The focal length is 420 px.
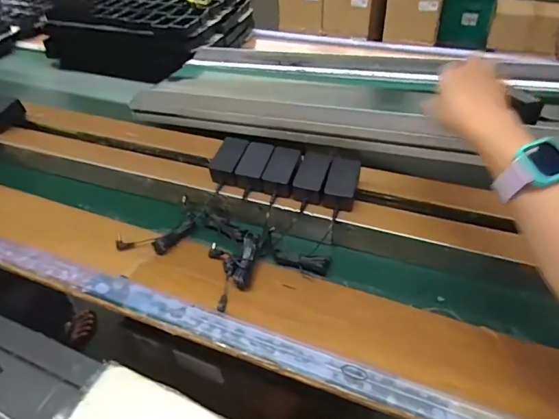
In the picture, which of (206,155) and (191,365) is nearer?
(206,155)

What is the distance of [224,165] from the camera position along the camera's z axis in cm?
62.9

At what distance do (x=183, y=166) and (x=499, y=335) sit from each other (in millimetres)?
524

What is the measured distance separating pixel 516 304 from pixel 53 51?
114.9 cm

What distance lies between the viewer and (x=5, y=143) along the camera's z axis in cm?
76.8

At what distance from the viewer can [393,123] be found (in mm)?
652

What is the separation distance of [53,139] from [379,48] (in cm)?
83.3

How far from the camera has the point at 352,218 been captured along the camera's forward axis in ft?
1.974

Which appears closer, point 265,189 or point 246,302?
point 246,302

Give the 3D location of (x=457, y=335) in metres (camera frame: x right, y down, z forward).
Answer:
(0.213, 0.151, 0.502)

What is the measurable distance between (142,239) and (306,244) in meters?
0.244

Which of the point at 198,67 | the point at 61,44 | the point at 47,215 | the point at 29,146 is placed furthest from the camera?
the point at 61,44

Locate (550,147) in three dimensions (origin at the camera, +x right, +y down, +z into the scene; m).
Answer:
(0.253, -0.058, 0.392)

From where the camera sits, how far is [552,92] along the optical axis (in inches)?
27.47

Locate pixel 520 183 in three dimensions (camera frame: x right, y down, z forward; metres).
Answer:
(0.226, -0.025, 0.392)

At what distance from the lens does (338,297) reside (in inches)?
21.64

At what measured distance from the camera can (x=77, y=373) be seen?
1.851 ft

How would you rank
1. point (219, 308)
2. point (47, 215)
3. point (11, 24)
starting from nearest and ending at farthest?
1. point (219, 308)
2. point (47, 215)
3. point (11, 24)

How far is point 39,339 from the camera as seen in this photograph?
59.1cm

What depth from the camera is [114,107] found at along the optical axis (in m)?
0.994

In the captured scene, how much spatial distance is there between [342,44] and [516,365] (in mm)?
1008

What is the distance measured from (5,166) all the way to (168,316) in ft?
1.529

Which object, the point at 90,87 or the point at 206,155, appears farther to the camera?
the point at 90,87
